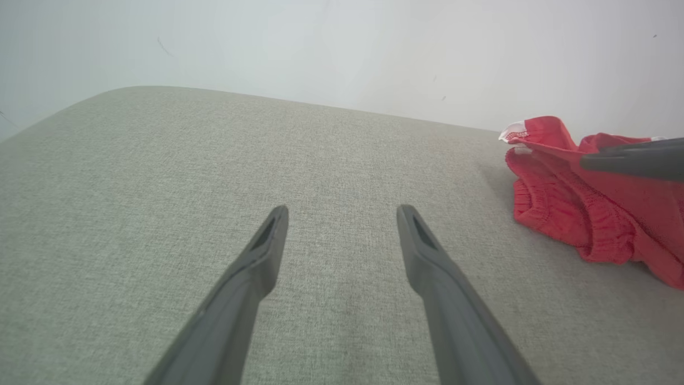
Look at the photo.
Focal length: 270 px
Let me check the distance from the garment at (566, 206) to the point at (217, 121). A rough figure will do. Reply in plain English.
Roughly 37 centimeters.
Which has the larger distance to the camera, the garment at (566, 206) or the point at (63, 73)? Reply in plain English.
The farther one is the point at (63, 73).
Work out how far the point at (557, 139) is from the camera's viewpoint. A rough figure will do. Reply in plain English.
The point at (557, 139) sits about 25 centimeters away.
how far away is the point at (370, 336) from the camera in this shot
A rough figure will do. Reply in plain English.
It's roughly 15 centimeters from the lens.
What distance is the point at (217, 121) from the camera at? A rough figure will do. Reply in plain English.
Estimated at 32 centimeters.
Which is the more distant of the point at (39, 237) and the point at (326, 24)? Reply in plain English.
The point at (326, 24) is the more distant one.
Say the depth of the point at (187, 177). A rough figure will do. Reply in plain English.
Maybe 23 centimeters.
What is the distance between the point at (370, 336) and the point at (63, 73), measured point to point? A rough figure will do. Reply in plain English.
Roughly 81 centimeters in a straight line.
